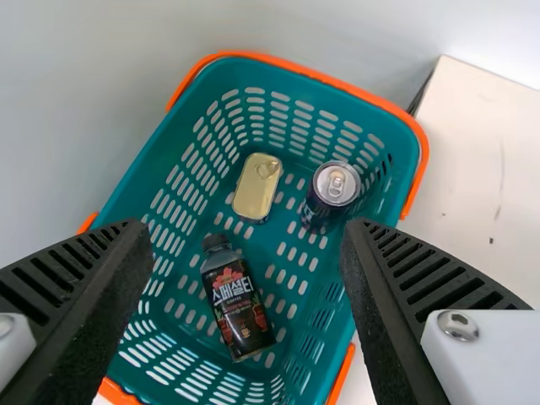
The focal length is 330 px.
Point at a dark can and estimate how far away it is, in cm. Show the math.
Position in the image: (334, 186)
Edge pixels: (308, 186), (350, 206)
Apparent span = √((350 - 308)² + (206 - 186)²) = 47 px
Physical span ≈ 5.3 cm
Distance = focal length · physical span / apparent span = 330 · 5.3 / 47 = 37.2 cm
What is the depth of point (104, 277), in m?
0.087
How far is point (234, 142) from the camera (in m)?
0.507
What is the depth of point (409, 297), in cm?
8.0
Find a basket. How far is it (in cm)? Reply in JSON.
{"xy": [242, 103], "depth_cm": 45.4}
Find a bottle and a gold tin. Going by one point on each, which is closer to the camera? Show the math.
Bottle: pixel (233, 295), depth ≈ 41.6 cm
Gold tin: pixel (263, 169), depth ≈ 49.6 cm
Comparison: 41.6 < 49.6
Answer: bottle
